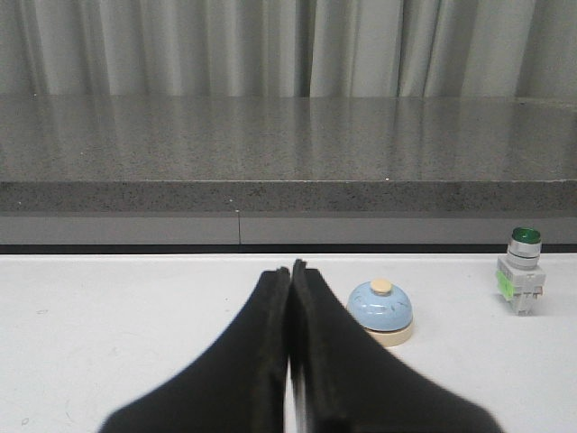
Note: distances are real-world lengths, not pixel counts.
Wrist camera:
Work out how far the spot at pixel <321, 280> is from the spot at pixel <508, 167>. 51.4 cm
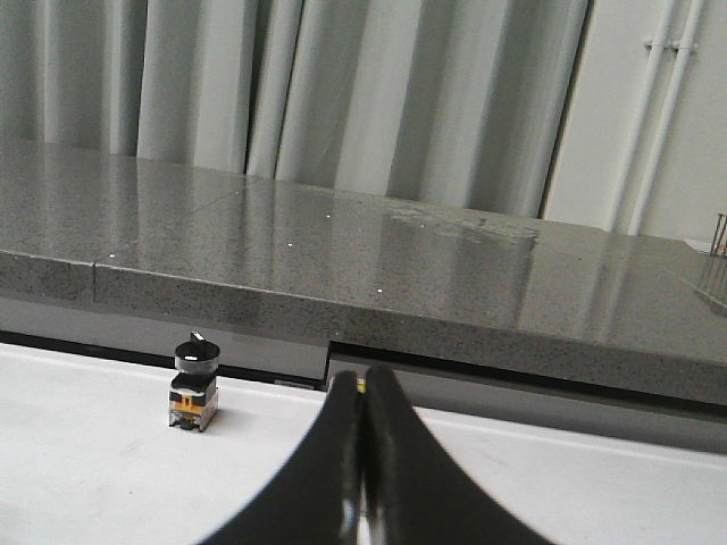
Work out how far the spot at pixel <461, 120> is from the spot at pixel <590, 375>. 71.2 cm
